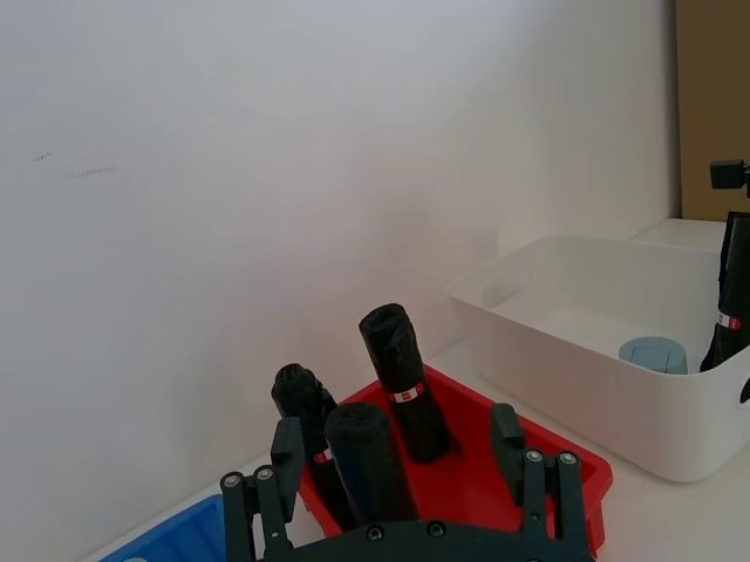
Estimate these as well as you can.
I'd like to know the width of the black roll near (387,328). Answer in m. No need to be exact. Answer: 0.04 meters
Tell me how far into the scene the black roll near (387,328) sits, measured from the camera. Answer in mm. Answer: 394 millimeters
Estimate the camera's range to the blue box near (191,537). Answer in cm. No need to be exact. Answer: 39 centimeters
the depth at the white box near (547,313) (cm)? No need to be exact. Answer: 61 centimeters
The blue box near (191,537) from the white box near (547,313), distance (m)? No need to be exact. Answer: 0.48 meters
